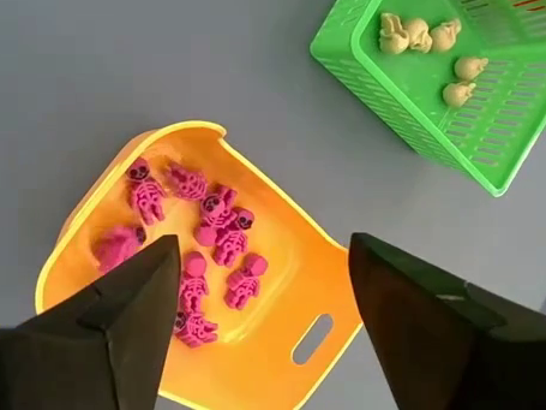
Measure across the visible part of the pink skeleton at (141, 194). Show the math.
Physical span ≈ 1.6 cm
Endpoints: (130, 201), (158, 184)
Span in pixels = √((158 − 130)² + (201 − 184)²) = 33 px
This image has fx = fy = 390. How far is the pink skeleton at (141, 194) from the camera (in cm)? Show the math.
Depth = focal length × physical span / span in pixels = 390 × 1.6 / 33 = 18.9 cm
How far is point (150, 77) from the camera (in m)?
0.188
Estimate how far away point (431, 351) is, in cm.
7.1
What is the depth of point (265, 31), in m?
0.207
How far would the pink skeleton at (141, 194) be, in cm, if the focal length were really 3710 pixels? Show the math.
Depth = focal length × physical span / span in pixels = 3710 × 1.6 / 33 = 179.9 cm
